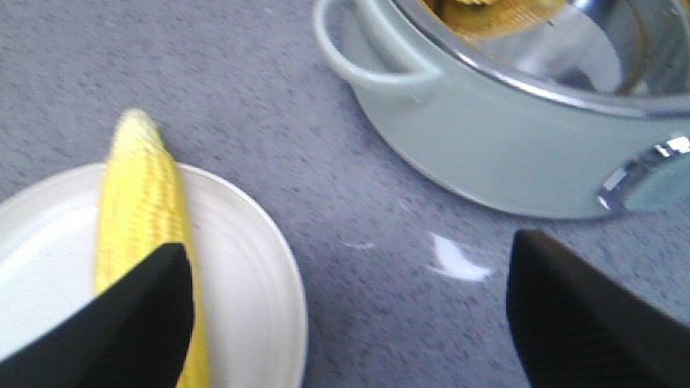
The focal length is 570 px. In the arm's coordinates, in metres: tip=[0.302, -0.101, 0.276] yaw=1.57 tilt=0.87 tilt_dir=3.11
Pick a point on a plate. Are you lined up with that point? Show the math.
Plate: at (44, 226)
Spot straight below the gripper: (329, 374)
Offset right in the picture ≈ -0.159 m
Offset up in the picture ≈ 0.075 m
Picture right, in the arm's axes = (cos(yaw), sin(yaw)) = (cos(1.57), sin(1.57)) = (0.001, 1.000)
Picture up, in the arm's axes = (-sin(yaw), cos(yaw)) = (-1.000, 0.001)
Move = offset right · picture right + offset up · picture up = -0.159 · (0.001, 1.000) + 0.075 · (-1.000, 0.001) = (-0.075, -0.159) m
Goal = tip + move = (0.302, -0.101) + (-0.075, -0.159) = (0.227, -0.260) m
Distance to move = √((-0.075)² + (-0.159)²) = 0.176 m
Lined up (within 0.02 m)? 0.176 ≥ 0.02, so no
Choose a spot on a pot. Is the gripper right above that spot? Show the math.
Pot: at (589, 110)
Spot straight below the gripper: (329, 374)
Offset right in the picture ≈ 0.101 m
Offset up in the picture ≈ 0.087 m
Picture right, in the arm's axes = (cos(yaw), sin(yaw)) = (cos(1.57), sin(1.57)) = (0.001, 1.000)
Picture up, in the arm's axes = (-sin(yaw), cos(yaw)) = (-1.000, 0.001)
Move = offset right · picture right + offset up · picture up = 0.101 · (0.001, 1.000) + 0.087 · (-1.000, 0.001) = (-0.087, 0.101) m
Goal = tip + move = (0.302, -0.101) + (-0.087, 0.101) = (0.215, 0.000) m
Distance to move = √((-0.087)² + 0.101²) = 0.133 m
Lined up (within 0.02 m)? 0.133 ≥ 0.02, so no
